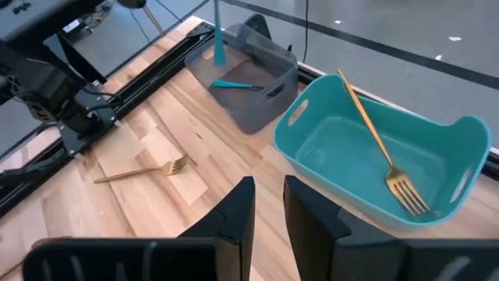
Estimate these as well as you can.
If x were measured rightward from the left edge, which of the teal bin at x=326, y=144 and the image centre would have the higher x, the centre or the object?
the object
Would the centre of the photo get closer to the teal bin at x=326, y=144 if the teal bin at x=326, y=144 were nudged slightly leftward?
yes
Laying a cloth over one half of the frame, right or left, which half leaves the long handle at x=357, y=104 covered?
right
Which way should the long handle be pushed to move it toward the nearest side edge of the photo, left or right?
right
